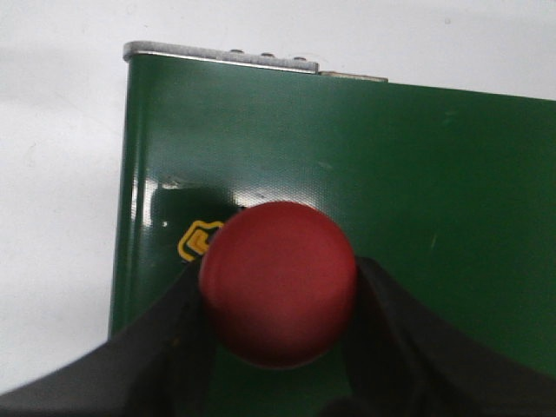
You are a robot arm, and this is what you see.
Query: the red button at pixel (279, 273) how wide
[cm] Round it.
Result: 4
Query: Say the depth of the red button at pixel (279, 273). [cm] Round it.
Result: 10
